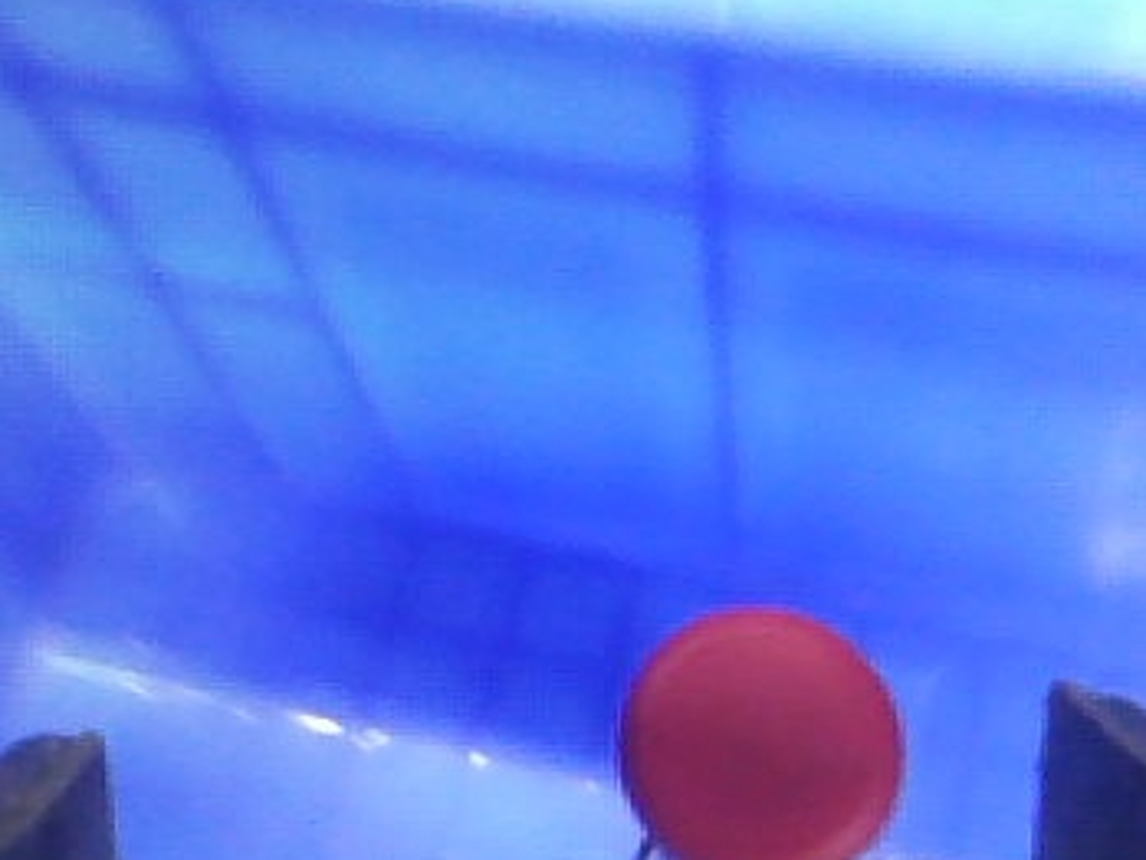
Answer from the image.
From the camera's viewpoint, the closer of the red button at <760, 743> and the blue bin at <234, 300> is the red button.
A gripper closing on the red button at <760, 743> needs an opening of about 4 centimetres.
